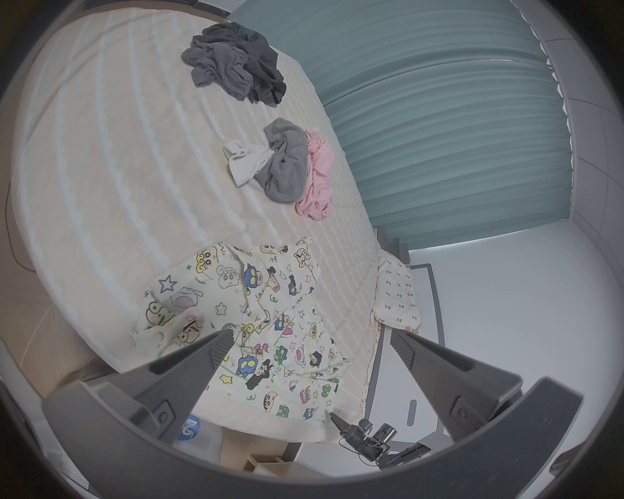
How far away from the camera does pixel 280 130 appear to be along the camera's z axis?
40.6 cm

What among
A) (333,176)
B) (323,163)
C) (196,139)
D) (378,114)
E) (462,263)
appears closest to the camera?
(196,139)

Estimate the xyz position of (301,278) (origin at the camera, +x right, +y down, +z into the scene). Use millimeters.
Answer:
(-25, 78, 444)

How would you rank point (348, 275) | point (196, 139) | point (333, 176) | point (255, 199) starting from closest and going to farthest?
point (196, 139), point (255, 199), point (348, 275), point (333, 176)

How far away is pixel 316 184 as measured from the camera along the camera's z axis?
1.537ft

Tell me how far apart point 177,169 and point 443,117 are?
5.647ft

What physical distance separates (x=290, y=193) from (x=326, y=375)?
0.55 metres

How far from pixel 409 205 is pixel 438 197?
0.979ft

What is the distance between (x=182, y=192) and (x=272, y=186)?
0.653 feet

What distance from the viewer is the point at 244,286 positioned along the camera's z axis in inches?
11.66

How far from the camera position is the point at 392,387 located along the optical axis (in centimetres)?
77.0

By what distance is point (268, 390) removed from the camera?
278 millimetres

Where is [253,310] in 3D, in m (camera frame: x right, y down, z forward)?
(-0.112, 0.118, 0.307)

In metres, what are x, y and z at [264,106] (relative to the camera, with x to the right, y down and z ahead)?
(-0.155, -0.470, 0.440)

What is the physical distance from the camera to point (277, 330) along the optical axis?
14.00 inches

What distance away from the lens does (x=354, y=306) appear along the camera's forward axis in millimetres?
750

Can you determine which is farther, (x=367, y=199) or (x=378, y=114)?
(x=367, y=199)

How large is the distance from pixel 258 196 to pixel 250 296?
0.23 meters

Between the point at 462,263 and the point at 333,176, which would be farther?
the point at 462,263

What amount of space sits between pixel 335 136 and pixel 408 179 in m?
0.78

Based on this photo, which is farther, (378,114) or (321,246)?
(378,114)

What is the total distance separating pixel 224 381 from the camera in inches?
8.52

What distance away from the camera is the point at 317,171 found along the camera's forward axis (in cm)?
44.8
